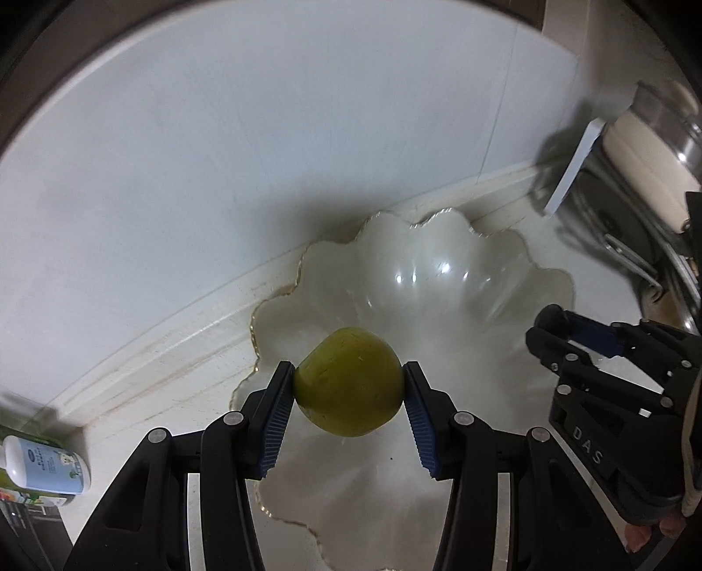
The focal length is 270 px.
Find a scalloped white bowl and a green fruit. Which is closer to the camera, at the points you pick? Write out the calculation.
Scalloped white bowl: pixel (454, 298), depth ≈ 23.3 cm
Green fruit: pixel (349, 385), depth ≈ 9.2 cm
Depths: 9.2 < 23.3
Answer: green fruit
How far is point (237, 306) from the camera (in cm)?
21.1
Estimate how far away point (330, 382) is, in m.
0.093
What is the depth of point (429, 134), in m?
0.178
